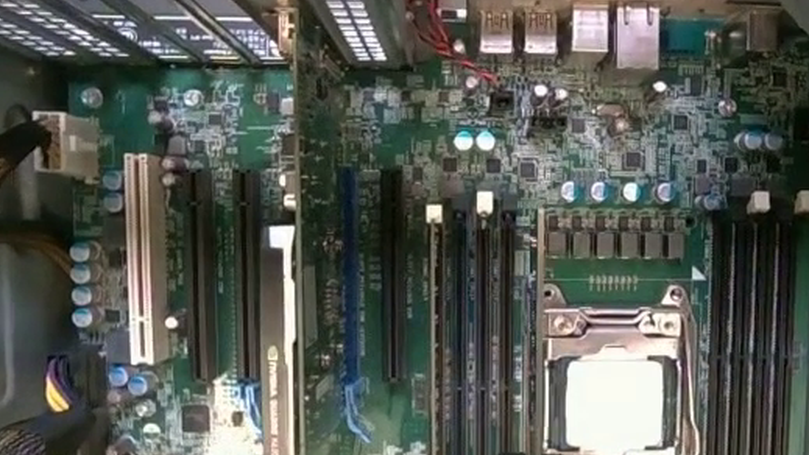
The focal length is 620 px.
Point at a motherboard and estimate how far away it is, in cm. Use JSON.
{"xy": [418, 273], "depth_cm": 26.7}
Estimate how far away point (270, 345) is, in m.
0.197
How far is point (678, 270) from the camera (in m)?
0.271
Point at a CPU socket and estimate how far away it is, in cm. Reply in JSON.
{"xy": [619, 395], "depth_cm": 26.7}
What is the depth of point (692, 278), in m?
0.272
